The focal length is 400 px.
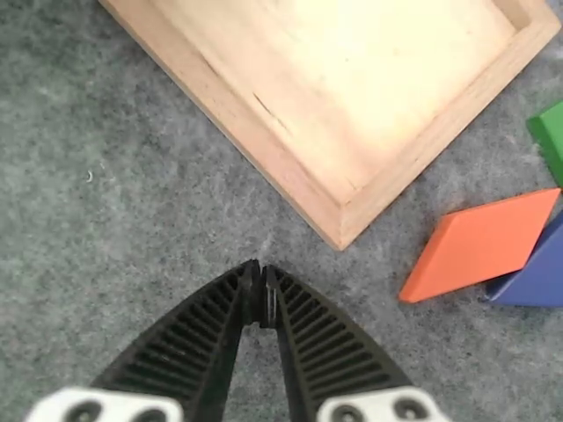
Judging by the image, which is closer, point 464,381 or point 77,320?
point 77,320

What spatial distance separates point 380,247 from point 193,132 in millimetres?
78

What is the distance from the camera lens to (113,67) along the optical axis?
0.437 feet

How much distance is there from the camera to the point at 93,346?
0.419 feet

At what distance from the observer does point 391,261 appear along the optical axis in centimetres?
14.5

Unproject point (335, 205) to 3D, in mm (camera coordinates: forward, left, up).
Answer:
(134, -20, 1)

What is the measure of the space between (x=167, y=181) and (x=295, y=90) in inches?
2.15

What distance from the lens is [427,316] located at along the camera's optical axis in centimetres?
14.7

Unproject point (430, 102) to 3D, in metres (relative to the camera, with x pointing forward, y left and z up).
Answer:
(0.149, -0.057, 0.039)

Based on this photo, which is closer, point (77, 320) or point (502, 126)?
point (77, 320)

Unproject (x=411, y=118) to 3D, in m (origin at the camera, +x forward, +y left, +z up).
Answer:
(0.147, -0.049, 0.033)

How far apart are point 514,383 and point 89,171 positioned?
17.1 cm

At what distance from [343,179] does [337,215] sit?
0.016 m

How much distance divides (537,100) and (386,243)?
0.282 feet

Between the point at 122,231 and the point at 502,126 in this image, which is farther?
the point at 502,126

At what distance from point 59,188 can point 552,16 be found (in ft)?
0.615

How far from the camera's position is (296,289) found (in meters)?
0.119

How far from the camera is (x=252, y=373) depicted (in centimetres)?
13.5

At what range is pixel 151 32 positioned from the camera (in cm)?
12.8

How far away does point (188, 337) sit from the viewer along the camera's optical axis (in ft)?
0.314

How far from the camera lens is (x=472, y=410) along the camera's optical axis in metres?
0.148
